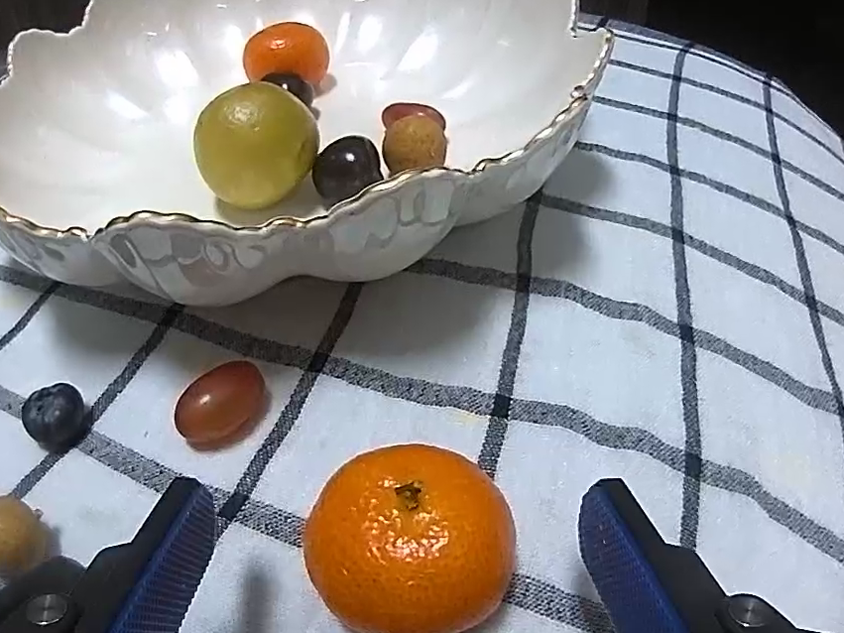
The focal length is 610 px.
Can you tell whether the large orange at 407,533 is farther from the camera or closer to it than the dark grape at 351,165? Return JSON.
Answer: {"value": "closer"}
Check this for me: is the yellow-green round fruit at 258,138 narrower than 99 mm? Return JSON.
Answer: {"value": true}
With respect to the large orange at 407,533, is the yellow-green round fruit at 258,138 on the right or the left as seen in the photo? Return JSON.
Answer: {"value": "left"}
